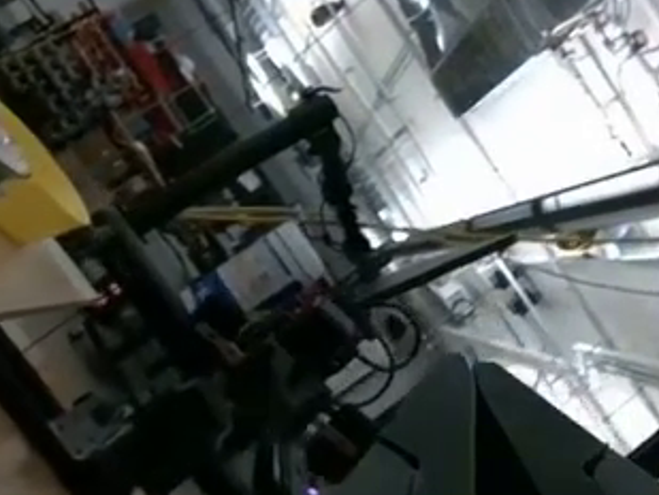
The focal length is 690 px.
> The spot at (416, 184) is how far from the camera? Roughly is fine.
~5.27 m
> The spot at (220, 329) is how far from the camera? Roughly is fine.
~1.25 m
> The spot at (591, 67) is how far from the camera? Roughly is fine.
~3.37 m
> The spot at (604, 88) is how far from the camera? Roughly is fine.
~3.34 m
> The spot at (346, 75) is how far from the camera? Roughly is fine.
~5.20 m
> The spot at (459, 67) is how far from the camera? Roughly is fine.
~3.99 m
